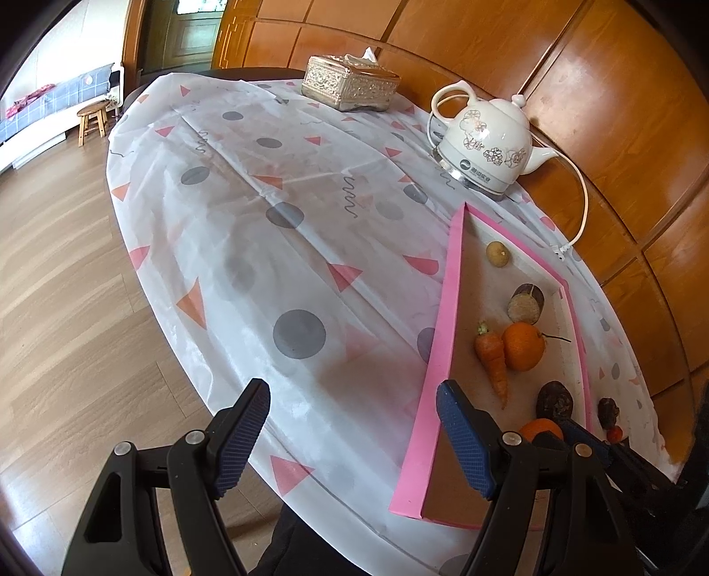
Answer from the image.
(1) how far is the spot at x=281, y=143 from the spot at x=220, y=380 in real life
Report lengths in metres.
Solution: 0.270m.
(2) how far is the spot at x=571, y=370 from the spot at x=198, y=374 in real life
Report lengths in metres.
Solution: 0.345m.
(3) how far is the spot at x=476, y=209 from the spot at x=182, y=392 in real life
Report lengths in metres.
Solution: 0.705m.
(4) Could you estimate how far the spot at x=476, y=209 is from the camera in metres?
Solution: 0.275m.
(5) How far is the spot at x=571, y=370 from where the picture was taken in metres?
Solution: 0.220m.
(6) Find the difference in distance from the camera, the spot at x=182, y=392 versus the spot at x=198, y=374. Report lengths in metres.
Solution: 0.404m.
